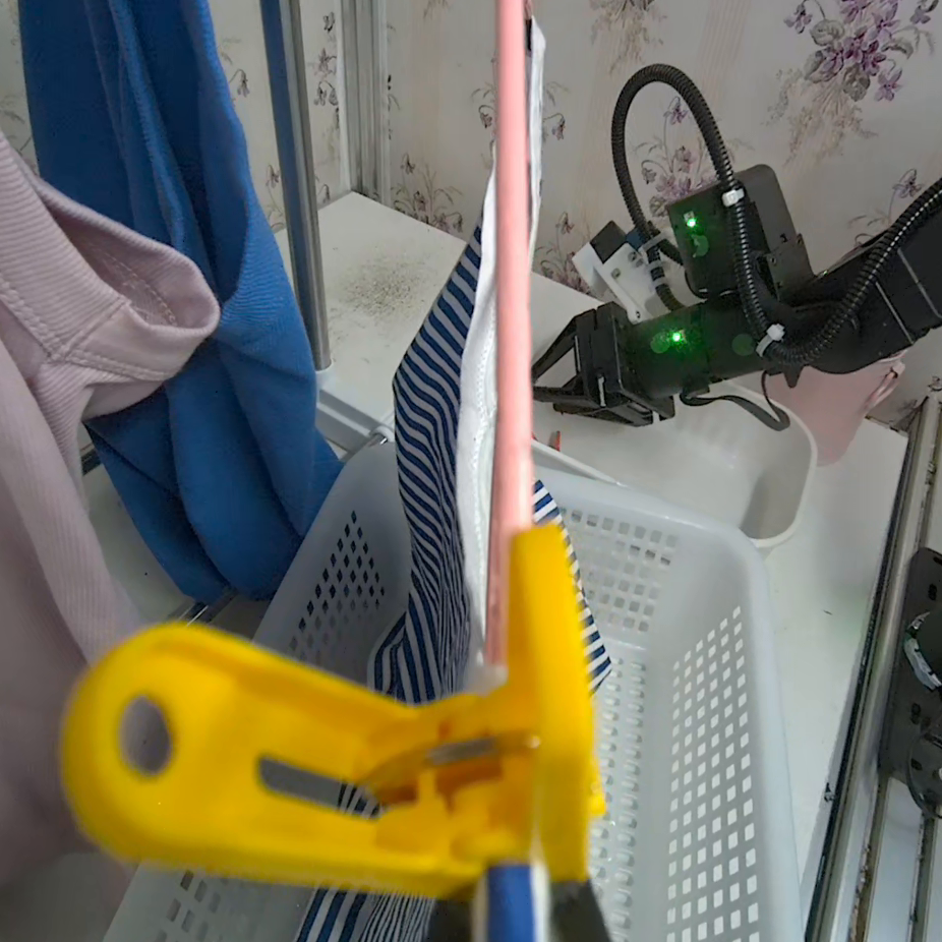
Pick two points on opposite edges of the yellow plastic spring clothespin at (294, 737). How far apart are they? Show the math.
Real size ≈ 4.5 cm
Opposite edges: (63, 767), (590, 700)
Size in pixels = √((590 − 63)² + (767 − 700)²) = 531 px
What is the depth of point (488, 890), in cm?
6.3
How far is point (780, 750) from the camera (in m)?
0.335
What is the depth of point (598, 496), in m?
0.424
